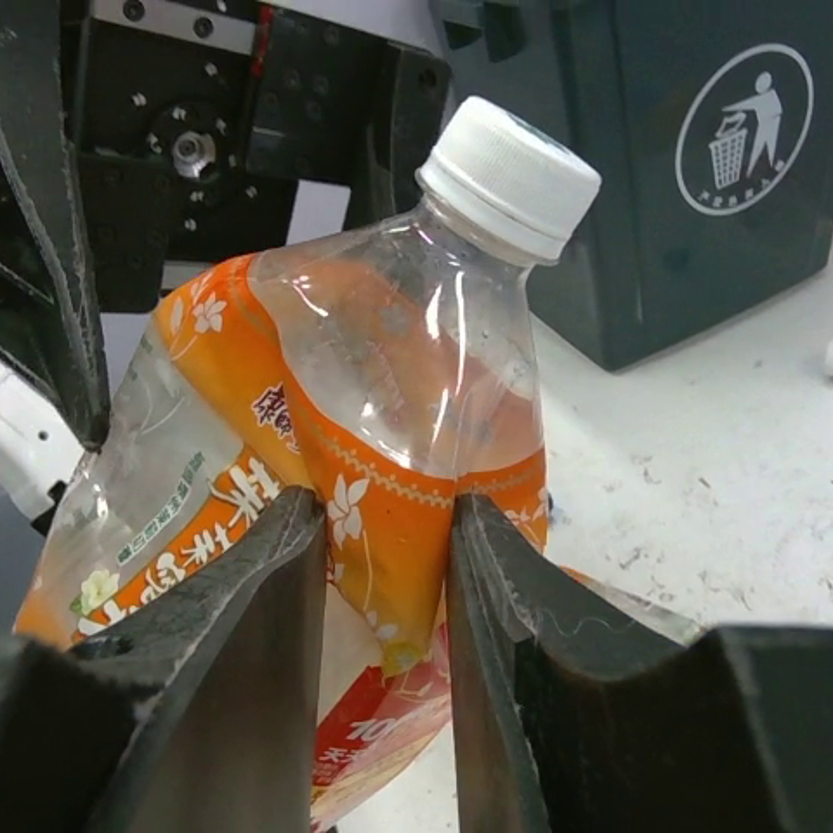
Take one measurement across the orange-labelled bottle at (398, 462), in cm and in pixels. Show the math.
Actual span: about 9.9 cm
Edges: (146, 329), (545, 540)
Apparent span = sqrt((545 - 146)^2 + (540 - 329)^2) = 451 px
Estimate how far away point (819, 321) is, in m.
0.688
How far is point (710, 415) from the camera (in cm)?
63.2
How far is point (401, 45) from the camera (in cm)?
23.3
